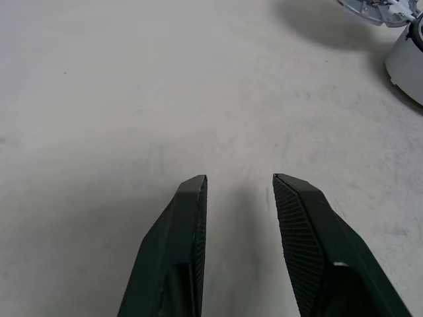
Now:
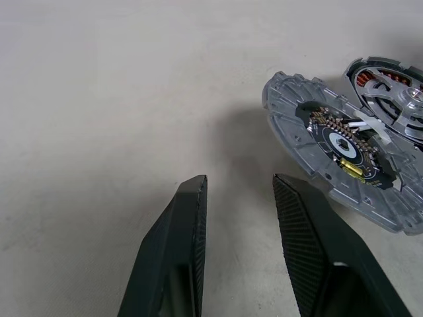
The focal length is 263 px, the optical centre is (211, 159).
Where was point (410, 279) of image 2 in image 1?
out of view
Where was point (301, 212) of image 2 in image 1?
on the gripper
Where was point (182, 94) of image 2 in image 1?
[254, 59]
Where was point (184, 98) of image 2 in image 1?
[257, 62]
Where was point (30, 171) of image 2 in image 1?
[118, 122]
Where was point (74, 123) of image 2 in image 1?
[154, 82]
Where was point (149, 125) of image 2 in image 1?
[225, 86]
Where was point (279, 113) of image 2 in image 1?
moved
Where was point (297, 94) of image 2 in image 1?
moved
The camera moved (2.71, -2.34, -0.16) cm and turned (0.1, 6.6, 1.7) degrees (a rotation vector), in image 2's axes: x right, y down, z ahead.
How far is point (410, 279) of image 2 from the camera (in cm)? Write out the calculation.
In image 1: out of view, so can't triangulate
Estimated depth: about 13.8 cm
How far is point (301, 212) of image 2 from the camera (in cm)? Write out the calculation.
In image 1: it moves with the camera, so can't triangulate
Estimated depth: about 8.1 cm
